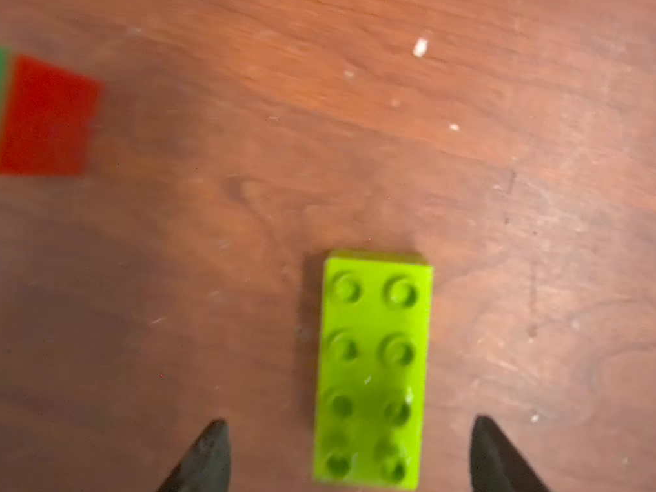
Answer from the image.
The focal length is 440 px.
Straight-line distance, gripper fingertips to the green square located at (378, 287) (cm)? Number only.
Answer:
3.8
